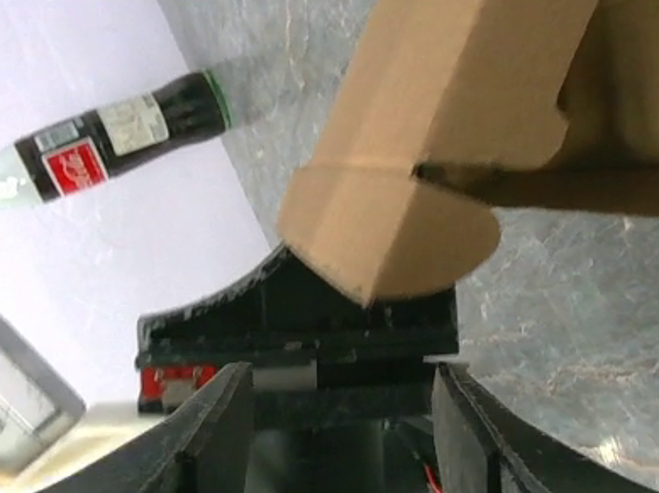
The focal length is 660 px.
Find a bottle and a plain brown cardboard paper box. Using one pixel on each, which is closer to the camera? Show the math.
Bottle: pixel (95, 146), depth ≈ 58.3 cm
Plain brown cardboard paper box: pixel (461, 126), depth ≈ 11.2 cm
Comparison: 11.2 < 58.3
Answer: plain brown cardboard paper box
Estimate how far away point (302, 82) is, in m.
0.422
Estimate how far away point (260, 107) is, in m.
0.529
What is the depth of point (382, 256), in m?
0.114
